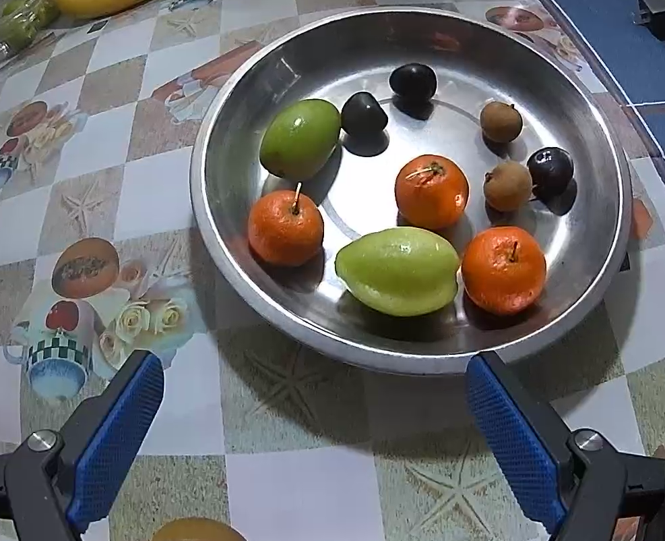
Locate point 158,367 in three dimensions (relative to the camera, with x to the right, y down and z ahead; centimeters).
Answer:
(-4.8, 2.8, 10.6)

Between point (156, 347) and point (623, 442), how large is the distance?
245 millimetres

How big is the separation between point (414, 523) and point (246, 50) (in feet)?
1.066

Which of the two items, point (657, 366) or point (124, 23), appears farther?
point (124, 23)

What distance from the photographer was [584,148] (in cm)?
20.3

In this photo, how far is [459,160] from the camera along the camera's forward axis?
22.6cm

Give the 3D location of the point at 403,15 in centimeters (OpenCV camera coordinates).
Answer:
(5.1, -17.2, 24.0)

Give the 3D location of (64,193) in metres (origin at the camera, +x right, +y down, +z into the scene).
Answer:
(-0.192, -0.052, 0.247)

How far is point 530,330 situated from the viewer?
15.6cm

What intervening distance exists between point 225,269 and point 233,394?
0.199 ft

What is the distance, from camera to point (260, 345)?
0.196 m

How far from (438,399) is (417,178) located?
102 millimetres

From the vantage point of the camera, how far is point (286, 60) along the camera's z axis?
0.240m

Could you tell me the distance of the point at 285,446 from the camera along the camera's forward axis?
17.5cm

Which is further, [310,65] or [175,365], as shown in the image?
[310,65]

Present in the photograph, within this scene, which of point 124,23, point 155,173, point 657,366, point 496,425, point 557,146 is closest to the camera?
point 496,425

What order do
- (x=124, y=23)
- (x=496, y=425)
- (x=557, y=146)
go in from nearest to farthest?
(x=496, y=425)
(x=557, y=146)
(x=124, y=23)

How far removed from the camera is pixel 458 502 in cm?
15.6

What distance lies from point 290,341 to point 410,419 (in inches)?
2.64

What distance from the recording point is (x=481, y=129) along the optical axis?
9.20 inches

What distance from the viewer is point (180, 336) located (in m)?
0.200

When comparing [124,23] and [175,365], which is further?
[124,23]

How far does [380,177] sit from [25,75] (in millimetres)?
404
